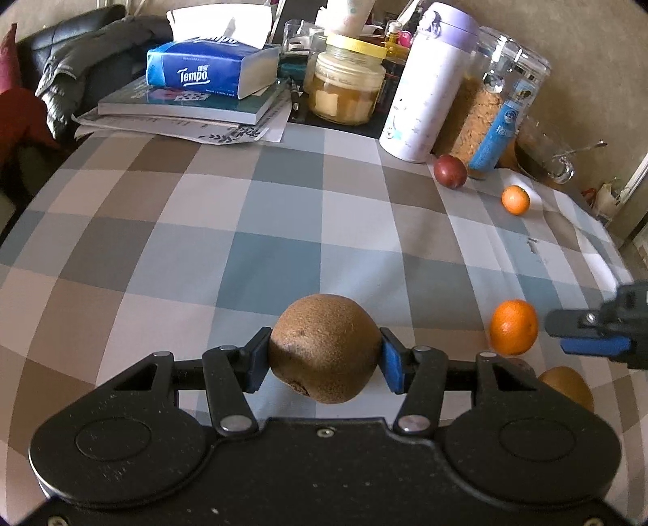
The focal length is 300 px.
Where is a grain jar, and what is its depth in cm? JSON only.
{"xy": [486, 105], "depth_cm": 27.6}
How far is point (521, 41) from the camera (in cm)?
93.8
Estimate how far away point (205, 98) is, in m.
0.308
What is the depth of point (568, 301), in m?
0.252
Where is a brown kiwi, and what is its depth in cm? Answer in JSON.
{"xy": [324, 347], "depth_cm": 11.8}
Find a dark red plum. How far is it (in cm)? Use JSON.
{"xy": [450, 171], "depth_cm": 29.9}
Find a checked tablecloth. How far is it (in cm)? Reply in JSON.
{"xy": [202, 242], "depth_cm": 20.2}
